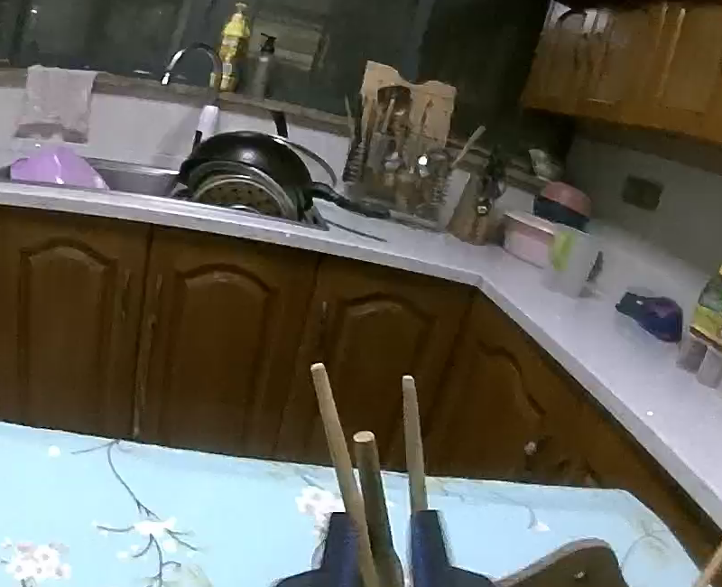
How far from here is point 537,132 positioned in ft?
5.797

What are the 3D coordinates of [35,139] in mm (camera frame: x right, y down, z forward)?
(-881, -451, 1373)

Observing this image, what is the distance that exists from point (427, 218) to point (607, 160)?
634 millimetres

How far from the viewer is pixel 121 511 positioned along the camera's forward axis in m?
0.331

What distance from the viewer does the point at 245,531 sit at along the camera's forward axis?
34.8 cm

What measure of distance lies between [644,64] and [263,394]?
1.210 m

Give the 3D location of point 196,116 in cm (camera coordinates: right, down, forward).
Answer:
(-43.2, -48.0, 145.0)

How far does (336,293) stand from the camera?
106.2 cm

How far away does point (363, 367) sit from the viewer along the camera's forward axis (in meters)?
1.109

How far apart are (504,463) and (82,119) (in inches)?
52.77

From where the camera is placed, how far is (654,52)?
1.234m

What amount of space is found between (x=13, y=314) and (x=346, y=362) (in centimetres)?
65.2

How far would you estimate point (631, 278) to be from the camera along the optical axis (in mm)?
1484

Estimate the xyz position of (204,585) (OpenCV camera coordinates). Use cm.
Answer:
(-9.2, 16.5, 29.5)

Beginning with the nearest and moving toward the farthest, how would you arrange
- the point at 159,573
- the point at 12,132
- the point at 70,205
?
the point at 159,573, the point at 70,205, the point at 12,132

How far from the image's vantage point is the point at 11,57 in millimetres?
1348

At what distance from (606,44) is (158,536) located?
1.612 metres

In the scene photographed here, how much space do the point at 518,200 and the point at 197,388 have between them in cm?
117.2

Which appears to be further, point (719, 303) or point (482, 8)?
point (482, 8)

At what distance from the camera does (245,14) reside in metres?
1.458

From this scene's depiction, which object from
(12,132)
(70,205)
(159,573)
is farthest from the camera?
(12,132)

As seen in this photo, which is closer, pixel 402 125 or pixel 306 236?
pixel 306 236

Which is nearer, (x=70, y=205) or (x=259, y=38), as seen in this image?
(x=70, y=205)
